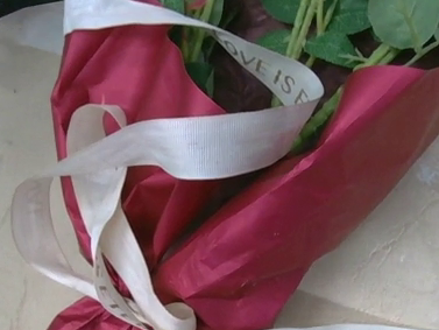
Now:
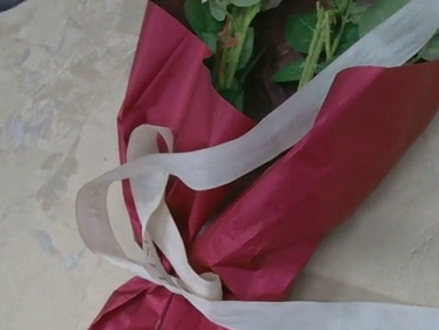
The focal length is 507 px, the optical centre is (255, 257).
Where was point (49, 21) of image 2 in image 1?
out of view
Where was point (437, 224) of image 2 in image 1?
[403, 226]
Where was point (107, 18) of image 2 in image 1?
out of view
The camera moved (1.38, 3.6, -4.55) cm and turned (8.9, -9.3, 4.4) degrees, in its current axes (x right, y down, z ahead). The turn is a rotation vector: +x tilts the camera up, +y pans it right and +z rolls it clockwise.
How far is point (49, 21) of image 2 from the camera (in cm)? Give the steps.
Match in image 1: out of view, so can't triangulate
Depth ≈ 47.9 cm
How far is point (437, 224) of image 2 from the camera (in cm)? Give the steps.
Match in image 1: (403, 226)
Lens distortion: small
Without the rotation = (403, 226) rotated by (-8.9, 9.3, -4.4) degrees = (498, 290)
Parallax in y = 290 − 224 = 66 px
Pixels from centre = 290 − 257 = 33 px
Depth = (focal length × move down − pixels from centre × move ahead) / parallax = (507 × 3.6 − 33 × (-4.55)) / 66 = (1825.2 − (-150.15)) / 66 = 1975.35 / 66 = 29.9 cm
